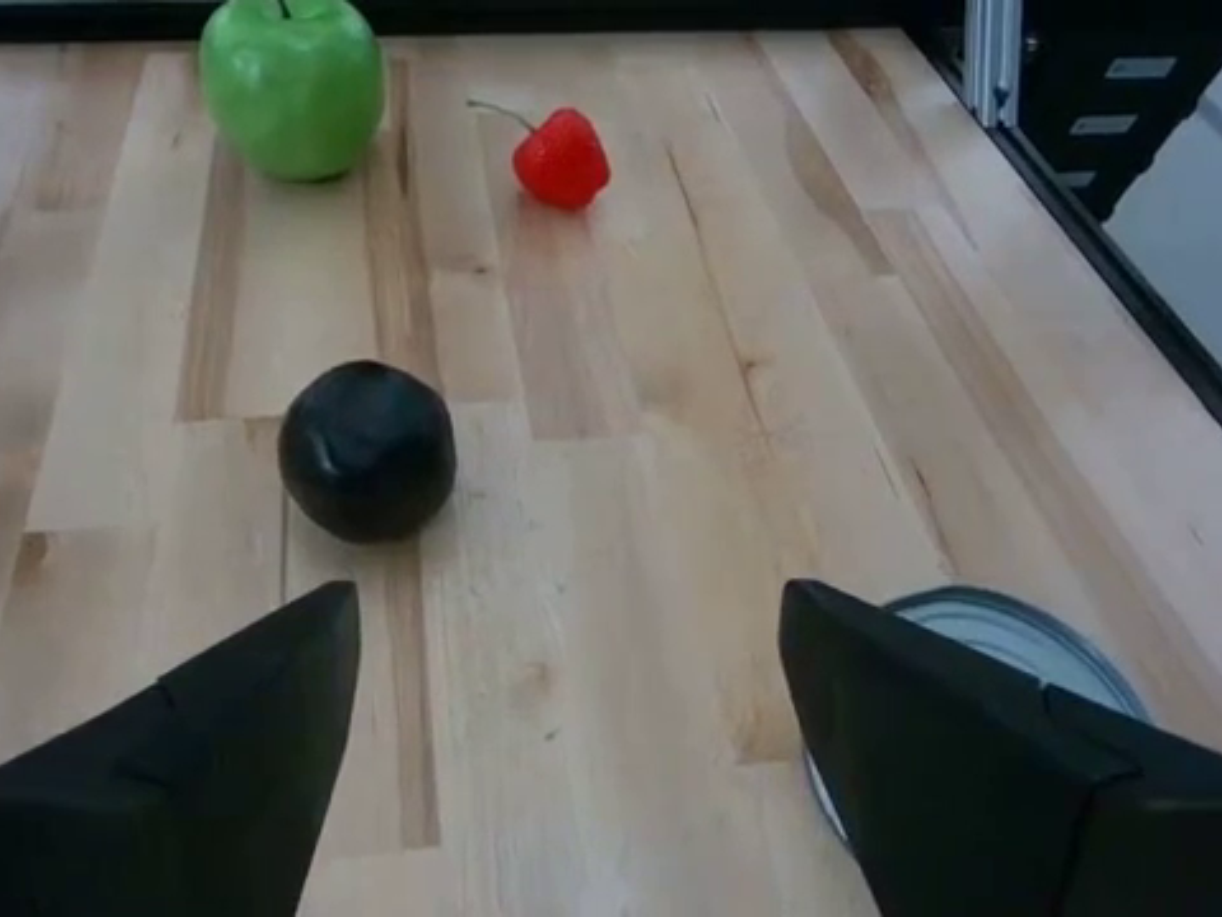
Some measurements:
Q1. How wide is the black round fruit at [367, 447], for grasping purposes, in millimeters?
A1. Approximately 54 mm.

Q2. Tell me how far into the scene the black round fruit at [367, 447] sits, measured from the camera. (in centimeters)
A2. 24.5 cm from the camera.

